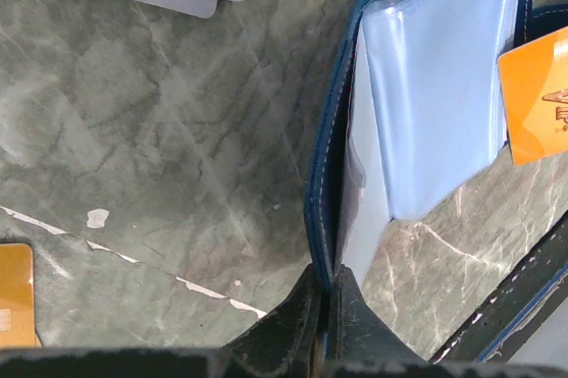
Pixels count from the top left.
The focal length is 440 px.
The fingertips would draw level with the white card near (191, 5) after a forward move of 3.4 cm.
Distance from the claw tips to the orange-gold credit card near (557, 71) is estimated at 13.2 cm.
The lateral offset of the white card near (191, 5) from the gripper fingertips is 3.5 cm left.
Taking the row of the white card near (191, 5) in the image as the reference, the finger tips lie below it.
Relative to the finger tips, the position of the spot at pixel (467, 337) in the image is lower.
